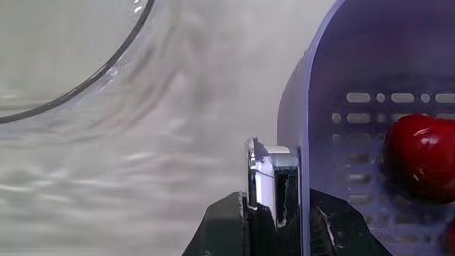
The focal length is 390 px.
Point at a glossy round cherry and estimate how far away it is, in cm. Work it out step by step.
Location: (432, 154)
Edge pixels: (426, 199), (439, 119)
Apparent size = sqrt((439 - 426)**2 + (199 - 119)**2) = 81 px
Actual size ~ 2.8 cm
Distance from the camera = focal length * actual size / apparent size = 390 * 2.8 / 81 = 13.5 cm
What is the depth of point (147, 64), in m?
0.152
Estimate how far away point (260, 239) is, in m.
0.080
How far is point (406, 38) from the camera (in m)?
0.127
